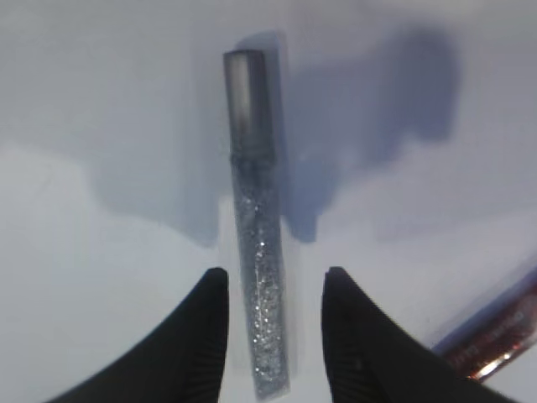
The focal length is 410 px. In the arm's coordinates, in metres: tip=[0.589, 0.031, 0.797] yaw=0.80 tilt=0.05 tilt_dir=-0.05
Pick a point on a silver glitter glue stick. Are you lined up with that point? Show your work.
Silver glitter glue stick: pixel (256, 253)
Going straight down, the gripper lands at: (274, 257)
Error right in the picture ≈ -0.006 m
Error up in the picture ≈ 0.001 m
Picture right, in the arm's axes = (cos(yaw), sin(yaw)) = (cos(0.80), sin(0.80)) = (0.697, 0.717)
Picture up, in the arm's axes = (-sin(yaw), cos(yaw)) = (-0.717, 0.697)
Move = error right * picture right + error up * picture up = -0.006 * (0.697, 0.717) + 0.001 * (-0.717, 0.697) = (-0.005, -0.004) m
New position = tip + move = (0.589, 0.031) + (-0.005, -0.004) = (0.584, 0.027) m
Length of the move = sqrt((-0.005)^2 + (-0.004)^2) = 0.006 m
Lined up (within 0.02 m)? 0.006 < 0.02, so yes
